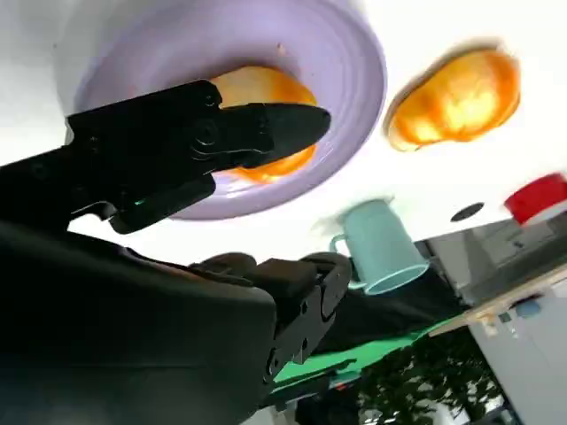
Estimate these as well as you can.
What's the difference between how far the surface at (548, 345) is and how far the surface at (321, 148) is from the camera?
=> 175.0 cm.
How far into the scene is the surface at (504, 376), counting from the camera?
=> 239.9 cm.
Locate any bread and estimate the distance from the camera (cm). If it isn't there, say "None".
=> (267, 88), 18.9 cm
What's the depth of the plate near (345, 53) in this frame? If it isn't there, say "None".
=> 20.9 cm.
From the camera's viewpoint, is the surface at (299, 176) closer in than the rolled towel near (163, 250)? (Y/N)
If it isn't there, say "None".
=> None
